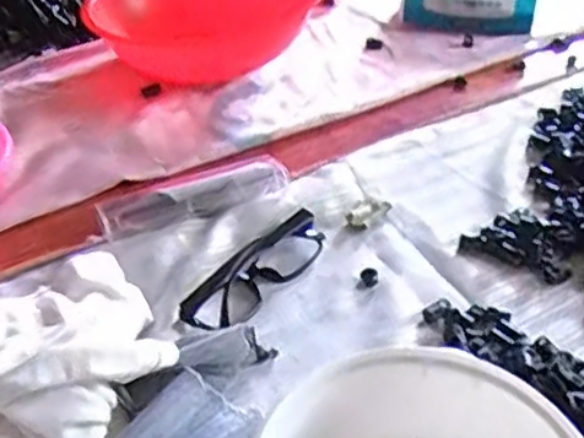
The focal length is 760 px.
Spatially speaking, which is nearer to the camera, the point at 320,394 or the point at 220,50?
the point at 320,394

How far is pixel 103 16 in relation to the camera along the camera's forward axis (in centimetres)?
87.1

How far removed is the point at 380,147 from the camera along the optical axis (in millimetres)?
703

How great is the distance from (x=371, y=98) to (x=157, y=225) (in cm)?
29.9

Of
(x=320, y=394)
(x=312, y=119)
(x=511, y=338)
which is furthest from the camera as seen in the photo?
(x=312, y=119)

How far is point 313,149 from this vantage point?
0.719 metres

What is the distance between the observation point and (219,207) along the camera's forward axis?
2.034ft

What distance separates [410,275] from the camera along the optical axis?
562 mm

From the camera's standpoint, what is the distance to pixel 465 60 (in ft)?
2.819

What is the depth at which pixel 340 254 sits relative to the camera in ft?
1.930

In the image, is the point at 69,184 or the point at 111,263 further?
the point at 69,184

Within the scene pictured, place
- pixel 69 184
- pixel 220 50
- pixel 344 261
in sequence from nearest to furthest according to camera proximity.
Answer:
1. pixel 344 261
2. pixel 69 184
3. pixel 220 50

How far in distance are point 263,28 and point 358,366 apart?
684mm

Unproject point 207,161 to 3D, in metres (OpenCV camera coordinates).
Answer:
(-0.079, -0.054, 0.712)

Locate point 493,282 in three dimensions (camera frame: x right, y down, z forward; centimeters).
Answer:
(14.9, 4.7, 56.0)

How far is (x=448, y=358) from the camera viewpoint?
39.8cm

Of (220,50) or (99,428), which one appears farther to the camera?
(220,50)

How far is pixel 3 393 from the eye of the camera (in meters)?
0.421

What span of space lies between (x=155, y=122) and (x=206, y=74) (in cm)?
22.7

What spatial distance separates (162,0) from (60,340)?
0.559 meters

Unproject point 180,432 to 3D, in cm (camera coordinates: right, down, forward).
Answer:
(-6.5, 12.5, 44.9)

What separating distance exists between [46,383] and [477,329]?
0.274m

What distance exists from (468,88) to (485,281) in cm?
31.2
